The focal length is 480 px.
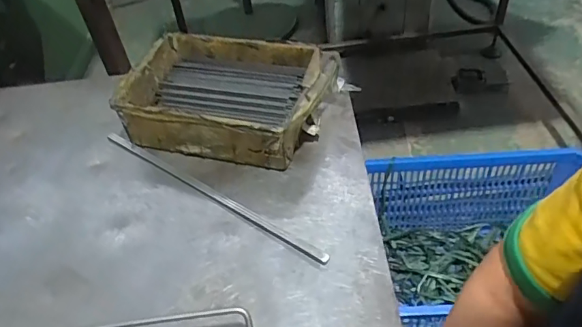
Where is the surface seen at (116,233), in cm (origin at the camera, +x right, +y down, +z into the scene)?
(-20.1, 8.0, 55.3)

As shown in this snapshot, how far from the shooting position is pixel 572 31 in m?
2.239

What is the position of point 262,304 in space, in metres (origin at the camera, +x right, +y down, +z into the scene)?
(-0.029, 0.142, 0.484)

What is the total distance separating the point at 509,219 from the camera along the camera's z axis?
1323 mm

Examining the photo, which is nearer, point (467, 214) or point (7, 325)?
point (7, 325)

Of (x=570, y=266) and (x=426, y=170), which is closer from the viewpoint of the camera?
(x=570, y=266)

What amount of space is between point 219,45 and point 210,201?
0.825 ft

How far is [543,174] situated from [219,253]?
1.039 metres

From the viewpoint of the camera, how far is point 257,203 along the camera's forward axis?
566 millimetres

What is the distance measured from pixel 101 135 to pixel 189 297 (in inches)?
11.54

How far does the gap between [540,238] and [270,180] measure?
342mm

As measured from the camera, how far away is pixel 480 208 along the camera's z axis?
1319 mm

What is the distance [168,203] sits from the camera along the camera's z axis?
58.3 cm

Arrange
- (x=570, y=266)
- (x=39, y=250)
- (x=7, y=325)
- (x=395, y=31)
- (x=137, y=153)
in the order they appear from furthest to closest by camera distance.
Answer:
1. (x=395, y=31)
2. (x=137, y=153)
3. (x=39, y=250)
4. (x=7, y=325)
5. (x=570, y=266)

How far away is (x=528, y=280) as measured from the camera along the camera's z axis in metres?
0.316

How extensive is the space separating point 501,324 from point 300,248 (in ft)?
0.765

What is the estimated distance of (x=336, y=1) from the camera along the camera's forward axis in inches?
60.57

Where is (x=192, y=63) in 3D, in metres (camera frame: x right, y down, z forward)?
(-0.150, -0.152, 0.731)

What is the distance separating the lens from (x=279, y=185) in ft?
1.928

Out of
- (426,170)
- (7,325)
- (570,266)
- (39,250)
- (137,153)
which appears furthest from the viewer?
(426,170)

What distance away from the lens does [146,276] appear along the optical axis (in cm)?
51.2

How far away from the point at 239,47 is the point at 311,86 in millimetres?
160

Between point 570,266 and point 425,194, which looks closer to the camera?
point 570,266
